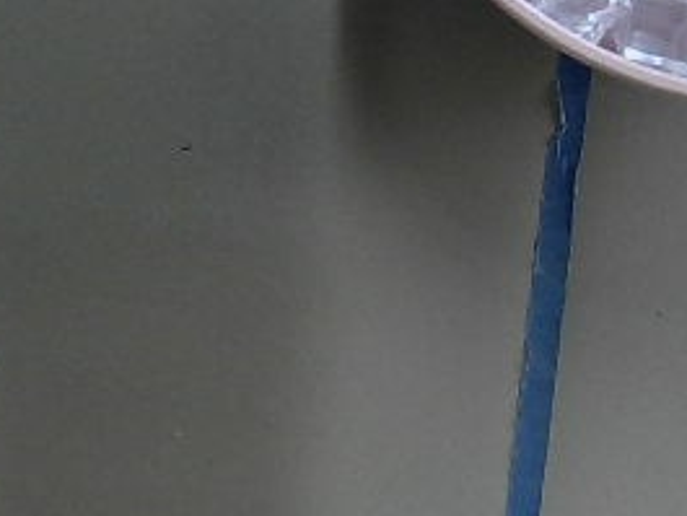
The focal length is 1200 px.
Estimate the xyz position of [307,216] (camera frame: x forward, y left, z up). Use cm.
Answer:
(35.9, 1.0, 1.2)

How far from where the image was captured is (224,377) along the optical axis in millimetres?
360

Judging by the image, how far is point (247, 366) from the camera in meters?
0.360

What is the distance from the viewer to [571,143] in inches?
13.90

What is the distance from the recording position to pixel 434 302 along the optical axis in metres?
0.355

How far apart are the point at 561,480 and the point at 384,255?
0.281ft

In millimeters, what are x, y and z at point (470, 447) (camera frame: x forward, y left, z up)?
(353, -38, -56)

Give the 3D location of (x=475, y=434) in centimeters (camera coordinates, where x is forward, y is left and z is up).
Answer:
(35.3, -3.9, -5.3)

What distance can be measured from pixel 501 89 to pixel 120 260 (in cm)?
12.3

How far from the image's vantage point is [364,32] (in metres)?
0.359

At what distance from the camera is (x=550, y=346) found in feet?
1.155

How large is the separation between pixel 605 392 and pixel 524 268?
0.145 feet

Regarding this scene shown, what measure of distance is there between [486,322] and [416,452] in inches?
1.74

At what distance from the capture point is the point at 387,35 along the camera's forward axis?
0.359 metres

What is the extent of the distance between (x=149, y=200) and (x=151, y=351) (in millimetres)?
44

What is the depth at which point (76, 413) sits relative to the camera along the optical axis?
36.4cm

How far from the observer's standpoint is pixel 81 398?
364 mm

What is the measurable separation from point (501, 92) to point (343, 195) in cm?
5.6
